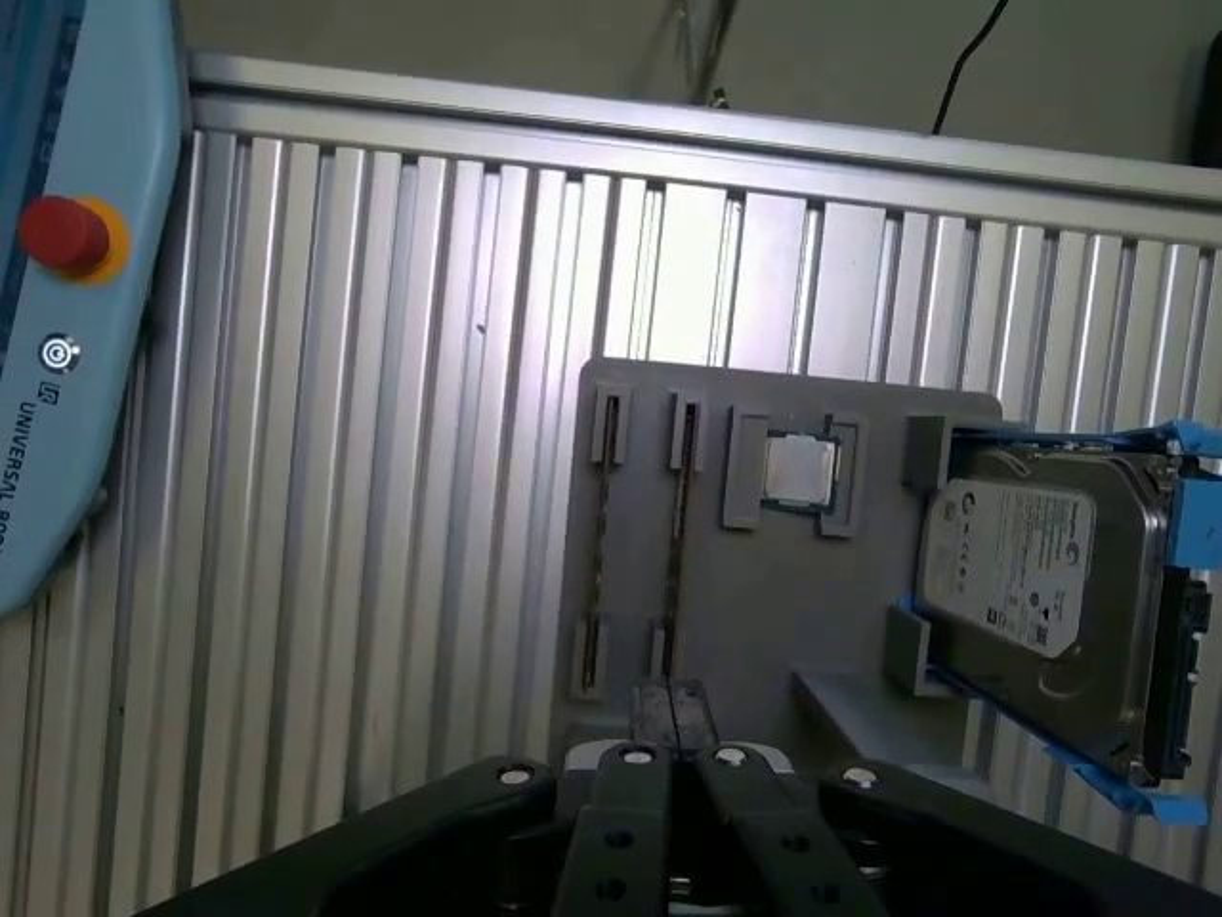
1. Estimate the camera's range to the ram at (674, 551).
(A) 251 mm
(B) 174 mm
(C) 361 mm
(C) 361 mm
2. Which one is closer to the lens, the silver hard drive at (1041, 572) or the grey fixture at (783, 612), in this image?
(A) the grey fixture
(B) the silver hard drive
(B) the silver hard drive
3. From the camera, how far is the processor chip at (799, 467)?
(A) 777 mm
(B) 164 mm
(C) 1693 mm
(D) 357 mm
(D) 357 mm
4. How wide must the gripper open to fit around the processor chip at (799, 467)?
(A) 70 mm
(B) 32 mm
(B) 32 mm
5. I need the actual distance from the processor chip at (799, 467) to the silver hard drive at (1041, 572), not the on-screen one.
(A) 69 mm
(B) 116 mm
(B) 116 mm
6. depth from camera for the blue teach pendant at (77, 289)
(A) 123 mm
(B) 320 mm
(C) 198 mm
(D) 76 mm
(B) 320 mm
